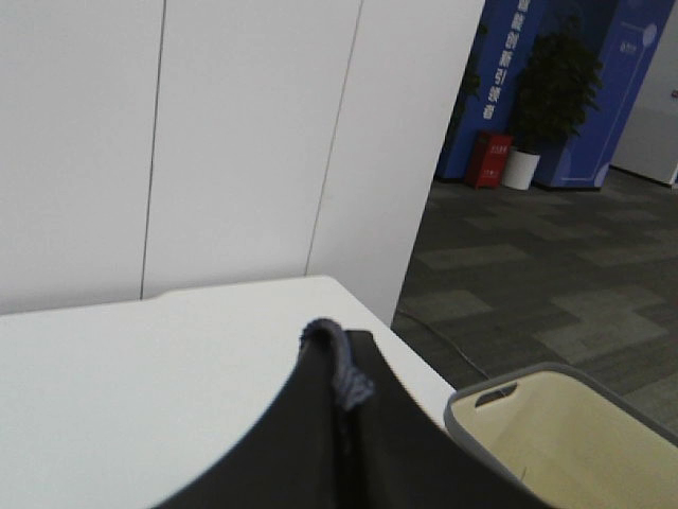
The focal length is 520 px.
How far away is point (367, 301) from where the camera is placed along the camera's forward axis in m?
1.51

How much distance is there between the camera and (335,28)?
1121 millimetres

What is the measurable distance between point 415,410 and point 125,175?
997 millimetres

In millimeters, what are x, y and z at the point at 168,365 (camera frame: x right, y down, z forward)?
(-283, 226, 887)

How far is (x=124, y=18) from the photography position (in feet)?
2.90

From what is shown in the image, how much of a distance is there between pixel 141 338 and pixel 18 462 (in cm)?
29.9

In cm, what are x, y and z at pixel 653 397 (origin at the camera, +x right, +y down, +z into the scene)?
(140.1, 73.3, 233.8)

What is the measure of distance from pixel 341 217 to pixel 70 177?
2.064 feet

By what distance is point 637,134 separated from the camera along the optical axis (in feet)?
21.87

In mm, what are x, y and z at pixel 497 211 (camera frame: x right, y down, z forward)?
(1405, -174, 4587)

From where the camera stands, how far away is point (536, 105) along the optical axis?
17.218ft

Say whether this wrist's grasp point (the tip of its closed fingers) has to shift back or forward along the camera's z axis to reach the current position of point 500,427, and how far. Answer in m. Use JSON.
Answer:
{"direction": "forward", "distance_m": 0.586}

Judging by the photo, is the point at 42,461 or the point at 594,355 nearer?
the point at 42,461

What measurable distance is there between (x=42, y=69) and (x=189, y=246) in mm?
425

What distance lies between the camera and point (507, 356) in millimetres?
2433

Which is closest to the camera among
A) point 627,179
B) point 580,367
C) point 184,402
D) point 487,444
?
point 487,444

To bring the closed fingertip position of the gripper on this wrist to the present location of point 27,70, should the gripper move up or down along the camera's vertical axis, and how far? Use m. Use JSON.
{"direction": "up", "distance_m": 0.287}

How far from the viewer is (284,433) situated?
77 mm

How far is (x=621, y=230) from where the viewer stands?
4672 mm

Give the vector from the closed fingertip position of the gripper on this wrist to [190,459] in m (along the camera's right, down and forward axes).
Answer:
(-0.199, 0.278, 0.594)

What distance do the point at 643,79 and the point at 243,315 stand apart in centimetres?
631.4

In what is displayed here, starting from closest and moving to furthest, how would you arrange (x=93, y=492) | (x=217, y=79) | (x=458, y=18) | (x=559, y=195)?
(x=93, y=492), (x=217, y=79), (x=458, y=18), (x=559, y=195)

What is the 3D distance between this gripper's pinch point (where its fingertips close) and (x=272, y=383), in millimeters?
809

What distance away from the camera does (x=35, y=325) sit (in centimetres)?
92.7

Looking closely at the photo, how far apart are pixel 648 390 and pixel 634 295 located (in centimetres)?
115.0

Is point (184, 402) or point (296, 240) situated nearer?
point (184, 402)

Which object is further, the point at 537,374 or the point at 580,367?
the point at 580,367
